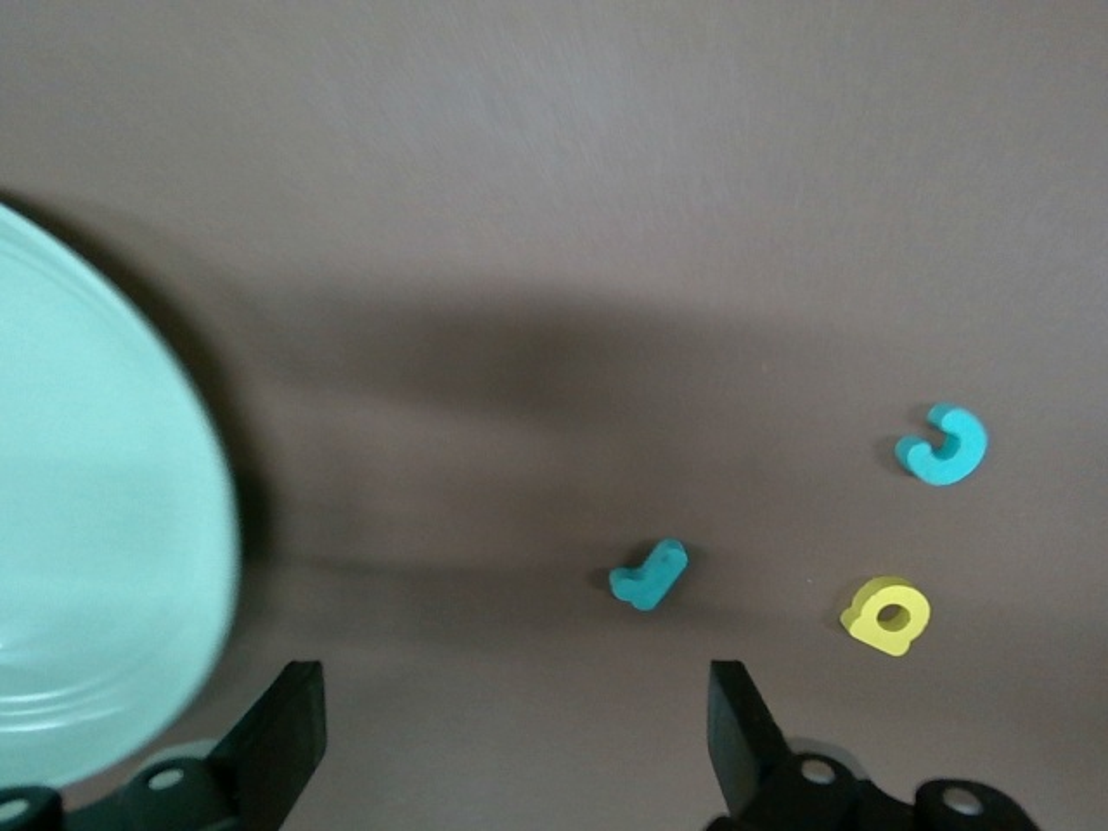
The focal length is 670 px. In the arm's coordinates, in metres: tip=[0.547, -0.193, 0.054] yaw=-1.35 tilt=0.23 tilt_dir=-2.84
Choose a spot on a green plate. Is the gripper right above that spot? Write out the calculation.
Green plate: pixel (87, 554)
Spot straight below the gripper: (523, 557)
Gap right in the image ≈ -0.136 m
Gap up in the image ≈ 0.009 m
Image right, in the arm's axes = (cos(yaw), sin(yaw)) = (cos(-1.35), sin(-1.35)) = (0.219, -0.976)
Image up, in the arm's axes = (-sin(yaw), cos(yaw)) = (0.976, 0.219)
Move = gap right * image right + gap up * image up = -0.136 * (0.219, -0.976) + 0.009 * (0.976, 0.219) = (-0.021, 0.135) m
Goal = tip + move = (0.547, -0.193) + (-0.021, 0.135) = (0.526, -0.058) m
Length of the move = sqrt((-0.021)^2 + 0.135^2) = 0.137 m
Lined up (within 0.02 m)? 0.137 >= 0.02, so no
